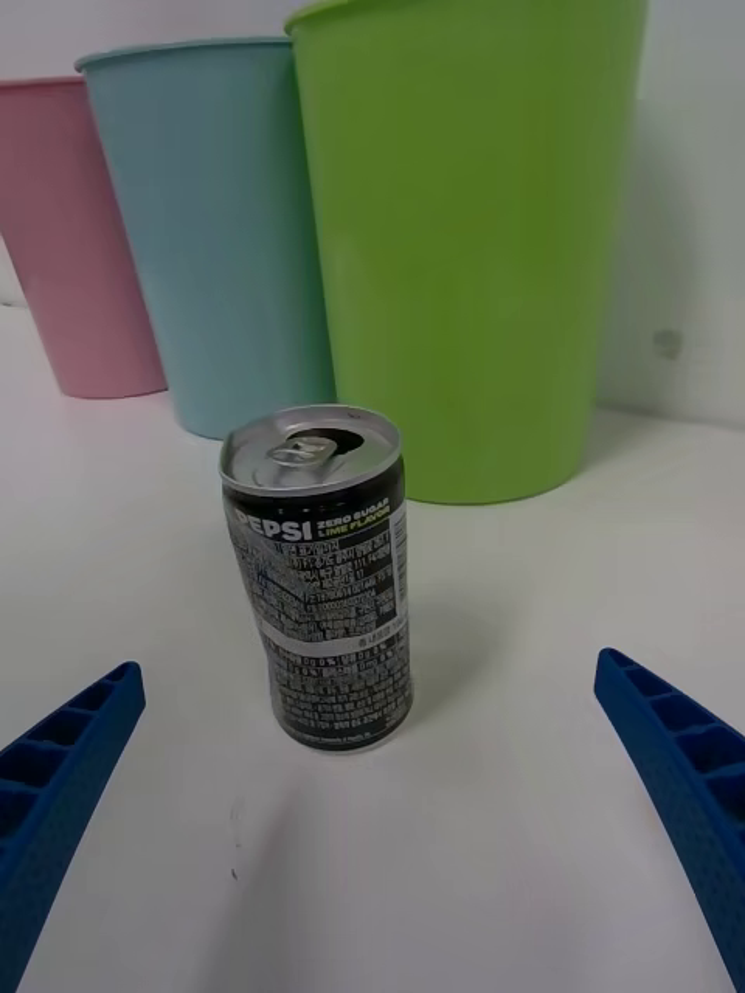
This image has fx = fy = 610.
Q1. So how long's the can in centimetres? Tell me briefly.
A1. Maybe 11.3 cm.

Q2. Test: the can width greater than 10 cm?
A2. nope

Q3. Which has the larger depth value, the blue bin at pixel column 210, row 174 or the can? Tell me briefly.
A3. The blue bin lies farther out.

